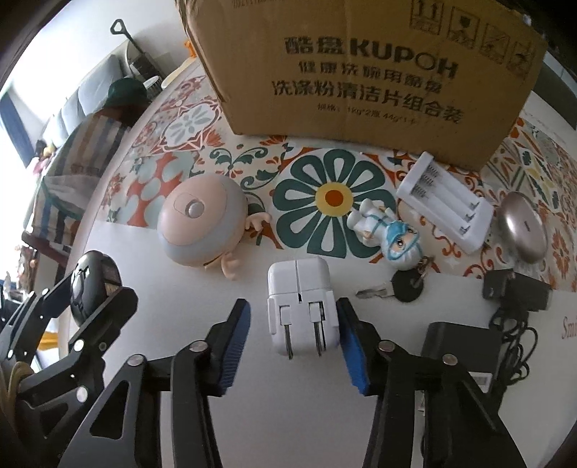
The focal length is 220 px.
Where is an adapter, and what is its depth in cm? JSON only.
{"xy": [300, 306], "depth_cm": 9.1}
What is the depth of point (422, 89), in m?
0.092
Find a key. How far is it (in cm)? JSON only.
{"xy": [393, 291], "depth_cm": 12.6}
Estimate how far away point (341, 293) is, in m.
0.132
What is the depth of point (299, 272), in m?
0.098
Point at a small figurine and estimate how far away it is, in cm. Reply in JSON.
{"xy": [386, 234], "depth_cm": 11.8}
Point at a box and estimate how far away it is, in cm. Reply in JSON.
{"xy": [364, 68], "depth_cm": 9.3}
